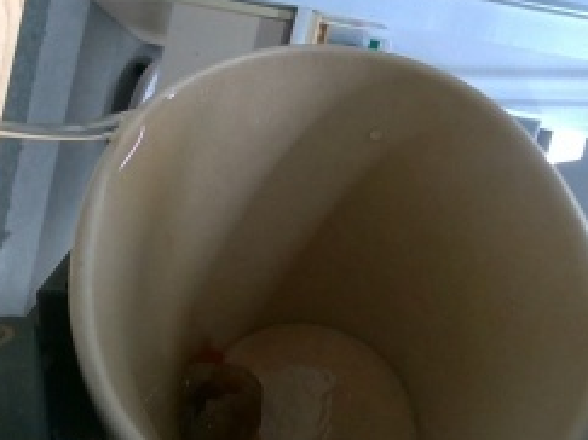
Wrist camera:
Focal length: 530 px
1. the depth at point (436, 49)? In centimeters, please. No need to be exact.
Approximately 152 centimetres
2. Estimate depth: point (470, 102). In centimeters, please. No need to be exact.
Approximately 9 centimetres
3. Would you say point (398, 327) or point (555, 13) is farther from the camera?
Point (555, 13)
4. Between point (470, 102) and point (398, 327), how far is it? In centimeters, please. No need to be exact.
Approximately 7 centimetres
5. How far is point (581, 59) from me, looking through this camera? In centimeters, please. No need to be exact.
Approximately 136 centimetres
6. Does point (475, 247) lie beyond 7 centimetres of the camera? Reply YES or NO.
YES
7. What's the distance to point (388, 114) from the camera position? In centimeters, please. No need to be exact.
Approximately 10 centimetres
